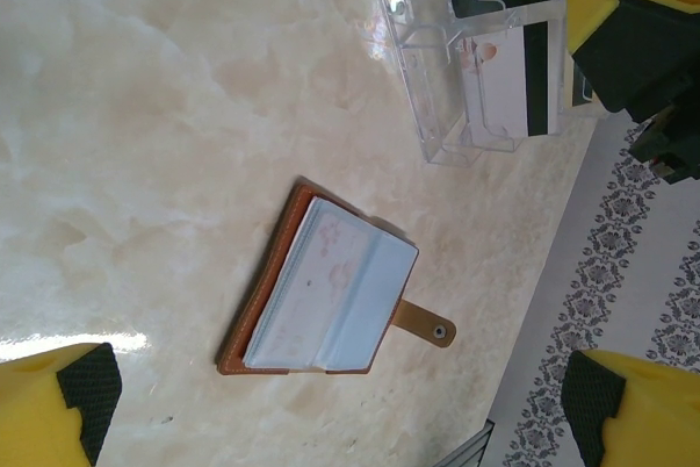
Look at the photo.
[INFO] distance from camera to the card holder @ column 323, row 292: 26 cm
[INFO] left/right shift for the card holder @ column 323, row 292: Left: 1 cm
